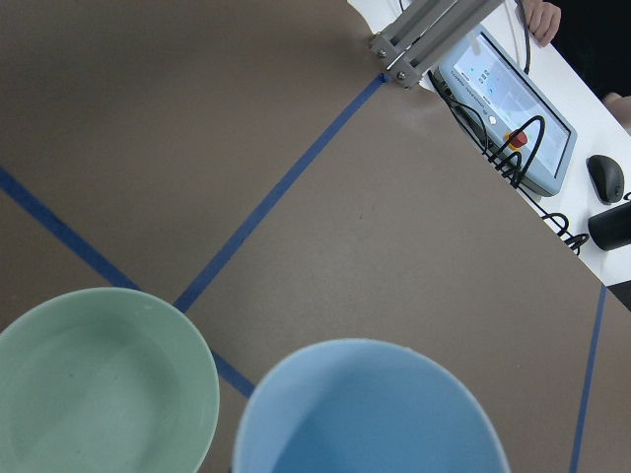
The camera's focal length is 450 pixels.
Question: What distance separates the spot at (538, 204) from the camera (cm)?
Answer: It's roughly 77.7 centimeters from the lens.

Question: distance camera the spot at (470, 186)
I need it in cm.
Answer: About 52.6 centimeters from the camera.

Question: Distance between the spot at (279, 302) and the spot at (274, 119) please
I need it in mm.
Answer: It comes to 167 millimeters.

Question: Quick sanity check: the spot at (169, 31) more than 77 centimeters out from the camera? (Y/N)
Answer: N.

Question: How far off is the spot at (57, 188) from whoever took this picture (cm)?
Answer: 29.6 centimeters, roughly.

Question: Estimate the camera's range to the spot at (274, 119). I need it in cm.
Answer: Somewhere near 41.0 centimeters.

